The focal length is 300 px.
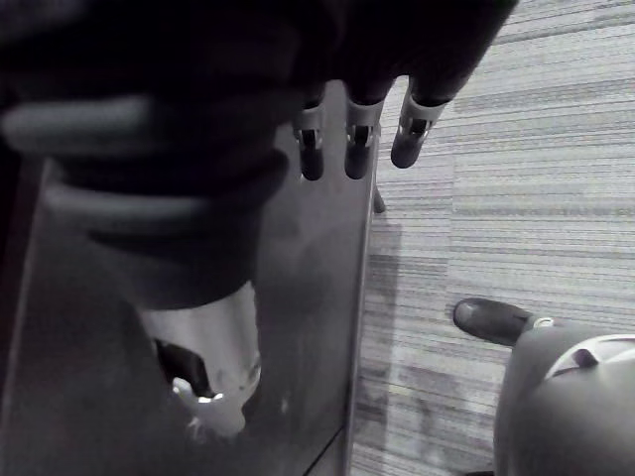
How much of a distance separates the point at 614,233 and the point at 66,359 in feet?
2.28

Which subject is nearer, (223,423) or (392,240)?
(223,423)

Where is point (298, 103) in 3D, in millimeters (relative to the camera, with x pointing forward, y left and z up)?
(61, 3, 29)

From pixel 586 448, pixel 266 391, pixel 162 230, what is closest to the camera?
pixel 162 230

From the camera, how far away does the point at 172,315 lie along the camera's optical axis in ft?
0.20

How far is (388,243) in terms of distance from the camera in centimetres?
62.6

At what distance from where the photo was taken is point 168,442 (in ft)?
0.38

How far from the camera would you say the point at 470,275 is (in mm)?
562

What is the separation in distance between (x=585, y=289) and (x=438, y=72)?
0.59 metres

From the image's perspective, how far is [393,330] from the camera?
0.59 metres

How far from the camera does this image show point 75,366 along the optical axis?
0.08 metres

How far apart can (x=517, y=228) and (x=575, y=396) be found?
47.6cm

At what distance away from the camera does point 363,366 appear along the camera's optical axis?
61.4 cm

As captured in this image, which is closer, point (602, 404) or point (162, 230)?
point (162, 230)

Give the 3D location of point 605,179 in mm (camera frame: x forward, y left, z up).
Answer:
(498, -500, 115)

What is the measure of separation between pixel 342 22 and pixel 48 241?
85 millimetres

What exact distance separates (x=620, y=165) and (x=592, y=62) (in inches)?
7.85

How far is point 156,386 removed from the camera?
107 mm

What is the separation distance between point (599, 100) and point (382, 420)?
71.0cm

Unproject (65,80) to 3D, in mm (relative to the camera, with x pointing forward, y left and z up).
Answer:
(40, 33, 23)

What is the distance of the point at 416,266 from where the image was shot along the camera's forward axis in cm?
59.4

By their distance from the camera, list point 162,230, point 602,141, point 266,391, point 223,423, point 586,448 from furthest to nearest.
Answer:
point 602,141 → point 266,391 → point 586,448 → point 223,423 → point 162,230
